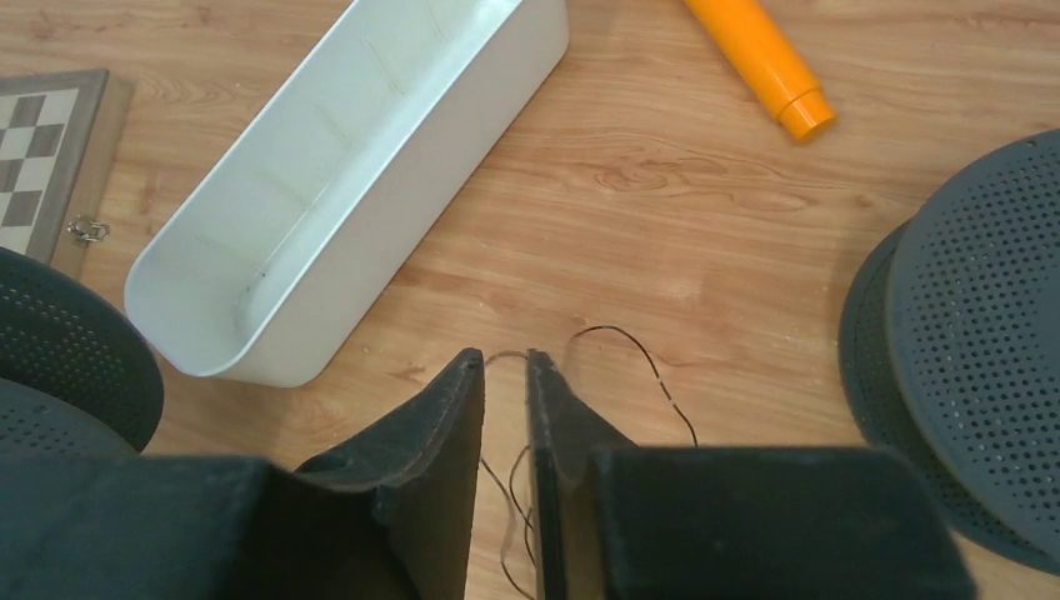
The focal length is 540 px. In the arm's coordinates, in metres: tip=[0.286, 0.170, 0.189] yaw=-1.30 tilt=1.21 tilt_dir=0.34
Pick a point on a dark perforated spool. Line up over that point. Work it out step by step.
Dark perforated spool: pixel (75, 353)
Going straight down, the gripper lands at: (577, 422)
Gap right in the image ≈ -0.210 m
Gap up in the image ≈ 0.023 m
Image right, in the arm's axes = (cos(yaw), sin(yaw)) = (cos(-1.30), sin(-1.30)) = (0.267, -0.964)
Image up, in the arm's axes = (-sin(yaw), cos(yaw)) = (0.964, 0.267)
Move = gap right * image right + gap up * image up = -0.210 * (0.267, -0.964) + 0.023 * (0.964, 0.267) = (-0.034, 0.209) m
Goal = tip + move = (0.286, 0.170) + (-0.034, 0.209) = (0.252, 0.379) m
Distance to move = sqrt((-0.034)^2 + 0.209^2) = 0.212 m
Already lined up (within 0.02 m)? 0.212 >= 0.02, so no
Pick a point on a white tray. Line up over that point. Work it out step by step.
White tray: pixel (263, 271)
Going straight down, the gripper lands at: (577, 422)
Gap right in the image ≈ -0.222 m
Gap up in the image ≈ 0.110 m
Image right, in the arm's axes = (cos(yaw), sin(yaw)) = (cos(-1.30), sin(-1.30)) = (0.267, -0.964)
Image up, in the arm's axes = (-sin(yaw), cos(yaw)) = (0.964, 0.267)
Move = gap right * image right + gap up * image up = -0.222 * (0.267, -0.964) + 0.110 * (0.964, 0.267) = (0.047, 0.243) m
Goal = tip + move = (0.286, 0.170) + (0.047, 0.243) = (0.333, 0.413) m
Distance to move = sqrt(0.047^2 + 0.243^2) = 0.248 m
Already lined up (within 0.02 m)? 0.248 >= 0.02, so no
